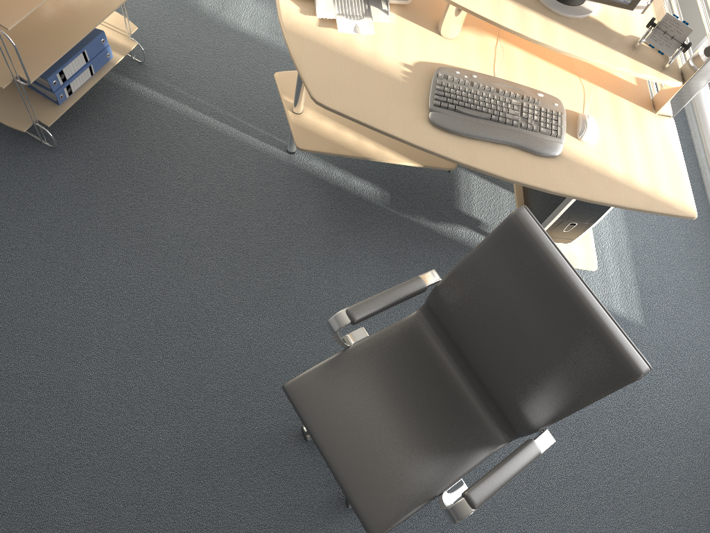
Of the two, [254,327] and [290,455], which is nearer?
[290,455]

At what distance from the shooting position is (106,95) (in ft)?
8.76

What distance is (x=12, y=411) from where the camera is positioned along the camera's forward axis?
81.6 inches

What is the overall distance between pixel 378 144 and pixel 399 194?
12.7 inches

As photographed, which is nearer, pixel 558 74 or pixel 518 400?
pixel 518 400

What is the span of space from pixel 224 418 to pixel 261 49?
1746mm

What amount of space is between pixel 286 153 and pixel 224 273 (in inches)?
25.2

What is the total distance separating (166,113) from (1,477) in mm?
1551

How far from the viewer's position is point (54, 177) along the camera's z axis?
246cm

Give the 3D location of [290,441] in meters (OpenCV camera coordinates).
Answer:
(-0.23, 0.62, 2.20)

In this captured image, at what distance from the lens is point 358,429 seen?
1.71 meters

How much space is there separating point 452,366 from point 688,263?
5.34ft

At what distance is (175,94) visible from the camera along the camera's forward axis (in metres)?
2.74

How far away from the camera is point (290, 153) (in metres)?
2.71

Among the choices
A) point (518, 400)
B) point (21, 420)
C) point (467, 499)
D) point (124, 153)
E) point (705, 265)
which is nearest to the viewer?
point (467, 499)

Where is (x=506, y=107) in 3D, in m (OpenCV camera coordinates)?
(0.50, -0.53, 2.05)

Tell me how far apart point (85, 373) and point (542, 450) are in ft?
5.08

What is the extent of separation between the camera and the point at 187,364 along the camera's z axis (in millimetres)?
2248

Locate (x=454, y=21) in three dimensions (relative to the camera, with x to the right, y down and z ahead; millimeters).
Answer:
(339, -835, 2093)

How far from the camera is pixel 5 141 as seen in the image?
2.49 m

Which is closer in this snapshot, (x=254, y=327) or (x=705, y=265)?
(x=254, y=327)

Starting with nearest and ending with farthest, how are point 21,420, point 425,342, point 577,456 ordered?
point 425,342 < point 21,420 < point 577,456

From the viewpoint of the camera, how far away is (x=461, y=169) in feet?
9.38
